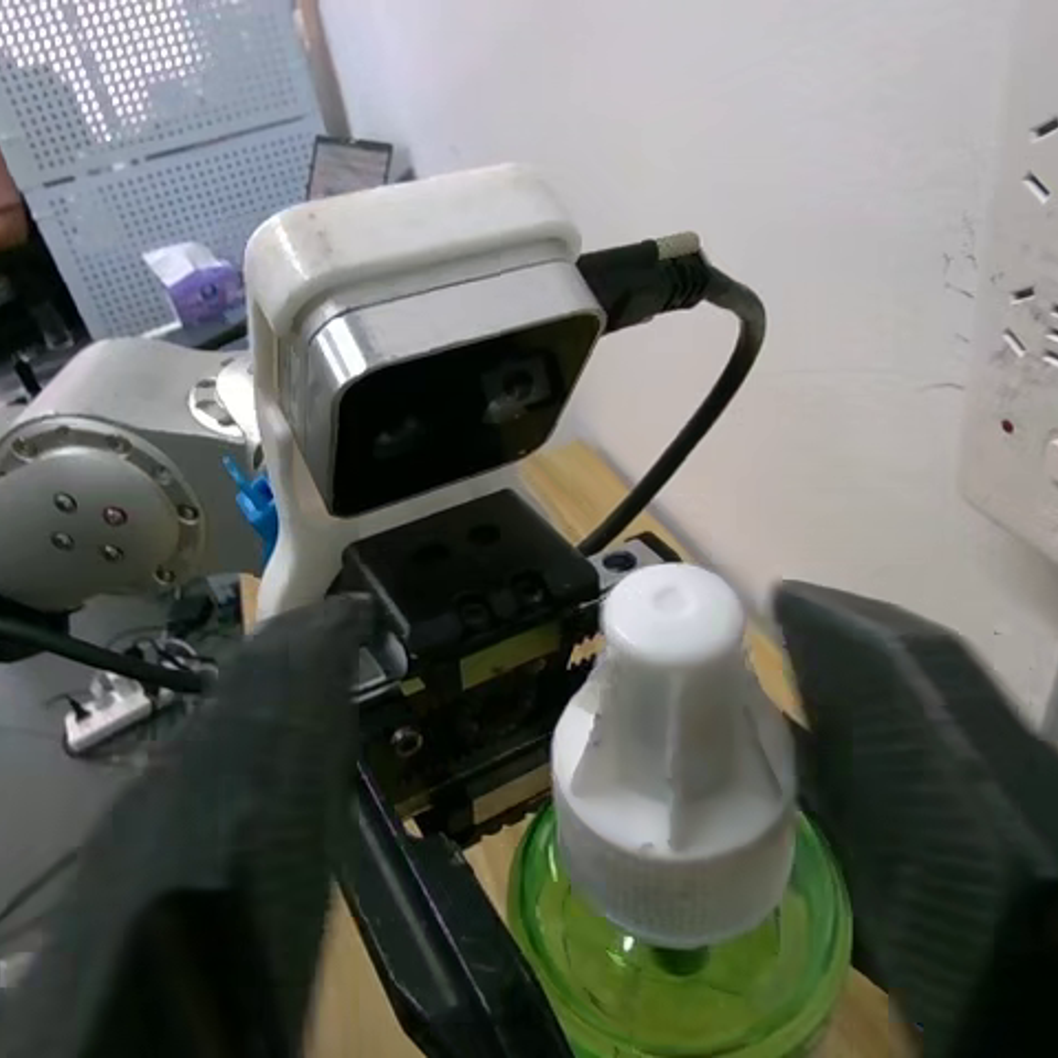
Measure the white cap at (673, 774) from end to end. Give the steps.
True size ≈ 4.2 cm
Opposite edges: (673, 565), (673, 946)
Size in the image = 946 − 565 = 381 px
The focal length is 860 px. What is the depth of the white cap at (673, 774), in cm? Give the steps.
Depth = focal length × true size / size in the image = 860 × 4.2 / 381 = 9.5 cm
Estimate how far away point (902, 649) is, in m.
0.077
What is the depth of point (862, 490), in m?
0.371
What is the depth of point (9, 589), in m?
0.229
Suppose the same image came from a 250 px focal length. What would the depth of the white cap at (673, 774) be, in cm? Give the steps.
Depth = focal length × true size / size in the image = 250 × 4.2 / 381 = 2.8 cm
